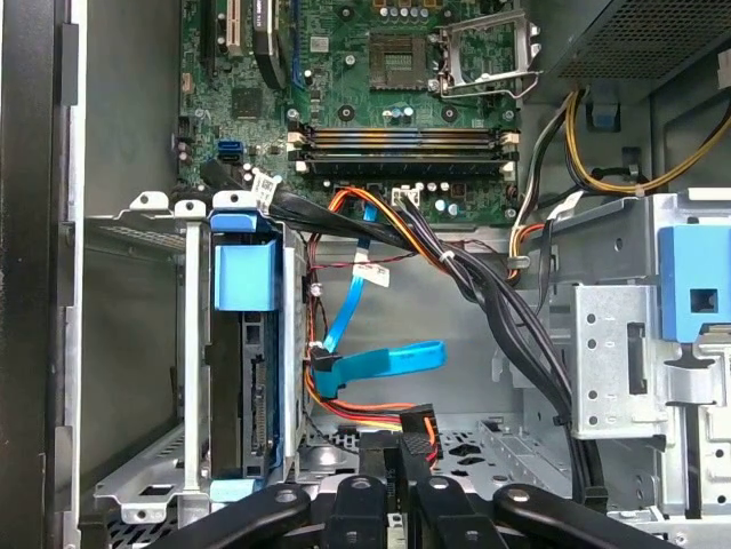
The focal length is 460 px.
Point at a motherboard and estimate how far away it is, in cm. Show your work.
Location: (318, 94)
Endpoints: (181, 113), (517, 113)
Size in the image = 517 − 181 = 336 px
Real size ≈ 24.2 cm
Distance from the camera = focal length × real size ÷ size in the image = 460 × 24.2 ÷ 336 = 33.1 cm
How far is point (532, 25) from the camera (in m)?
0.30
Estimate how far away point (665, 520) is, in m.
0.17
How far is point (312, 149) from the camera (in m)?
0.32
